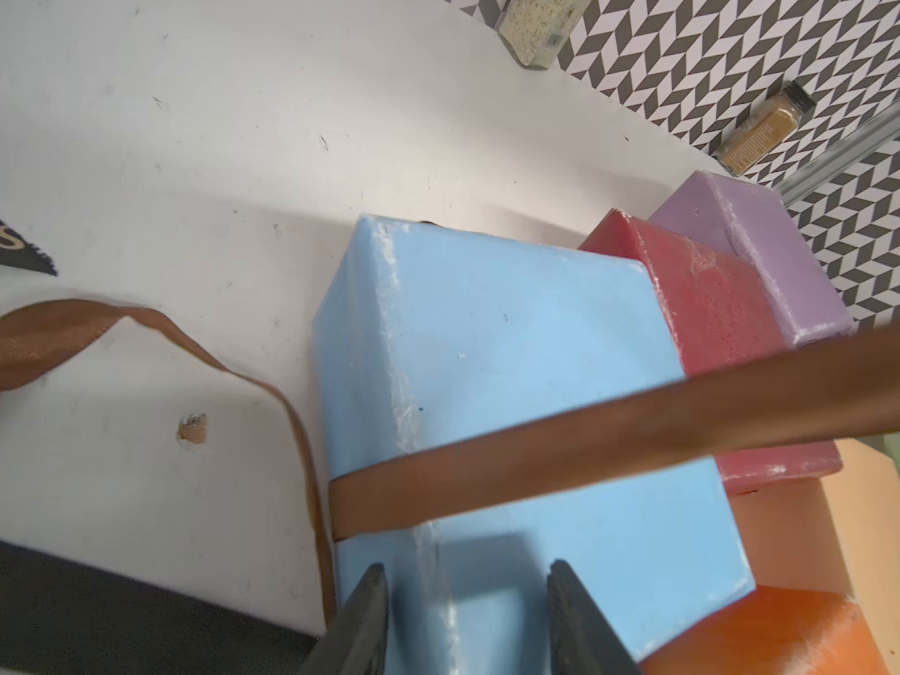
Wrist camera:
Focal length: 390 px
Prompt: Advance the TCP 40 mm along its approach direction: would it remain short of the brown ribbon near x=40, y=335? Answer yes or no.
Response: yes

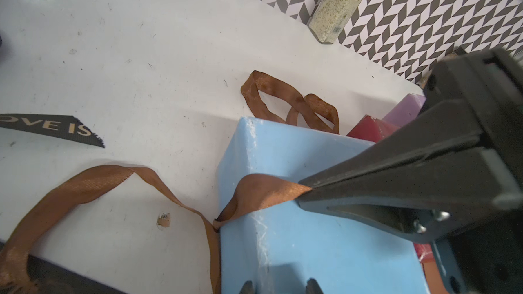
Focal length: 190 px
Prompt: Advance the TCP 70 mm along its approach direction: would it remain short of the brown ribbon near x=261, y=191? Answer yes or no.
Response: no

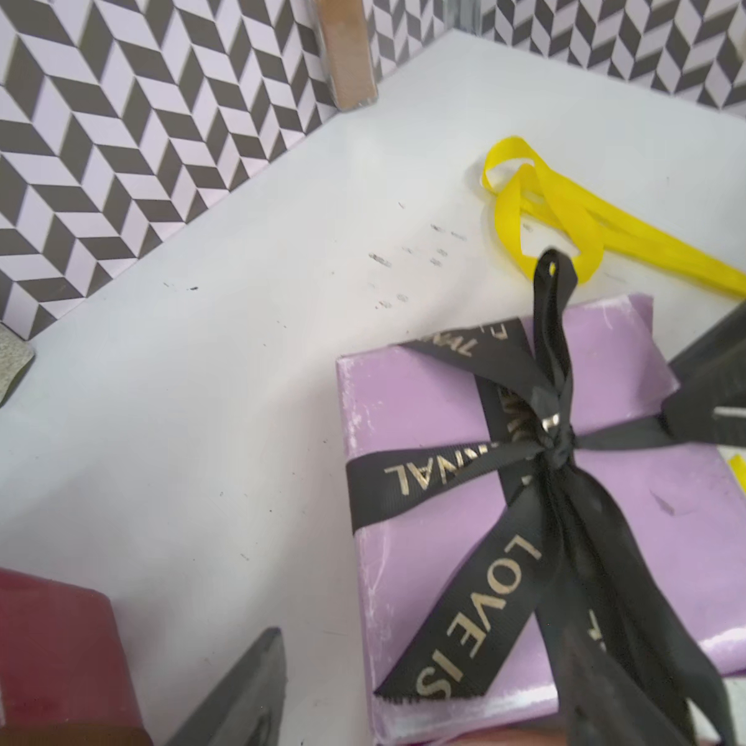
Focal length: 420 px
Prompt: Advance the TCP 10 mm along its approach direction: would it remain short of the black ribbon? Answer yes or no.
Response: yes

